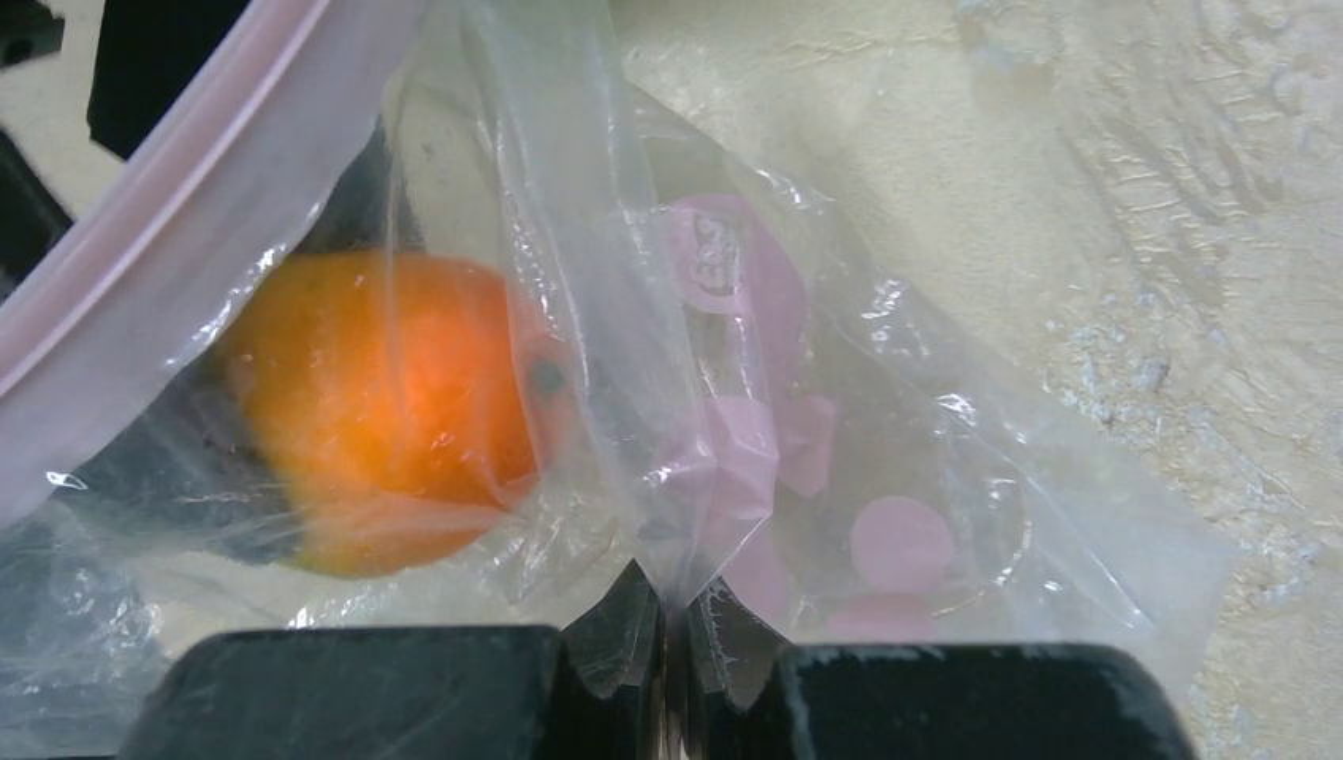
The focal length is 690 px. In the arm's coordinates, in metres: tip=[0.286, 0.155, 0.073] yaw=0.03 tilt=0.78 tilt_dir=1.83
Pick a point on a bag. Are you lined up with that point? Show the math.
Bag: at (357, 483)
Where the gripper would land, going straight down: (718, 510)
Gap right in the picture ≈ -0.039 m
Gap up in the picture ≈ 0.021 m
Picture right, in the arm's axes = (cos(yaw), sin(yaw)) = (cos(0.03), sin(0.03)) = (1.000, 0.030)
Picture up, in the arm's axes = (-sin(yaw), cos(yaw)) = (-0.030, 1.000)
Move = gap right × picture right + gap up × picture up = -0.039 × (1.000, 0.030) + 0.021 × (-0.030, 1.000) = (-0.040, 0.020) m
New position = tip + move = (0.286, 0.155) + (-0.040, 0.020) = (0.246, 0.175) m
Distance to move = √((-0.040)² + 0.020²) = 0.045 m
Lined up (within 0.02 m)? 0.045 ≥ 0.02, so no
